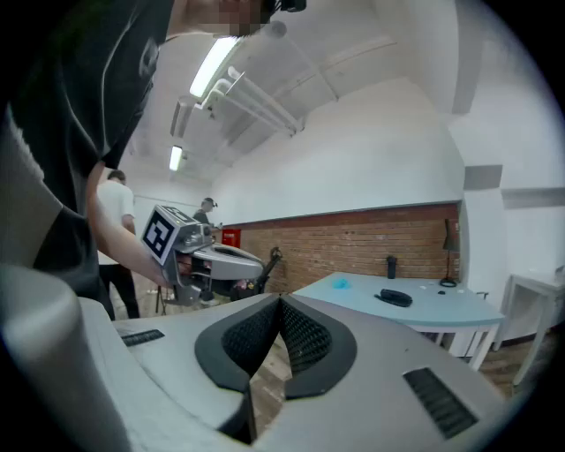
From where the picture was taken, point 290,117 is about 1.6 m away.
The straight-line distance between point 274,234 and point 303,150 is 1.4 m.
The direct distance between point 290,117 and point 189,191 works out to 3.6 m.
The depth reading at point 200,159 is 2.8 m.
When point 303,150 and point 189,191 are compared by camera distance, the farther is point 189,191.
